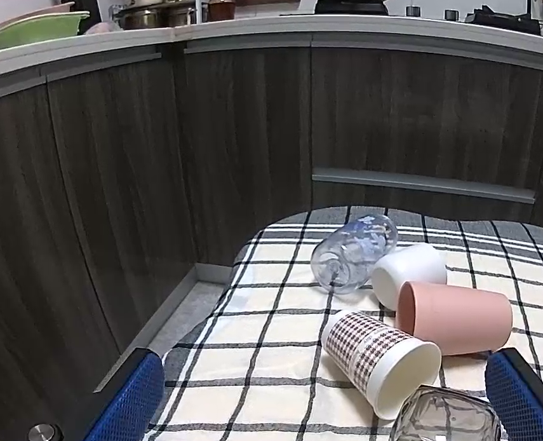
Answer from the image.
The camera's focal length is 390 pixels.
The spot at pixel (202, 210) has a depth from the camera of 1165 mm.
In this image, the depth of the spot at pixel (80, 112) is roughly 703 mm.
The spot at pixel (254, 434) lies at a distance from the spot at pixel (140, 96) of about 823 mm.
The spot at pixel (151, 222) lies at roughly 1003 mm from the camera.
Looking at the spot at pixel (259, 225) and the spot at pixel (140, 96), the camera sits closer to the spot at pixel (140, 96).
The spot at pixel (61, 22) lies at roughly 874 mm from the camera.
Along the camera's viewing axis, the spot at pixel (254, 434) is 283 mm out.
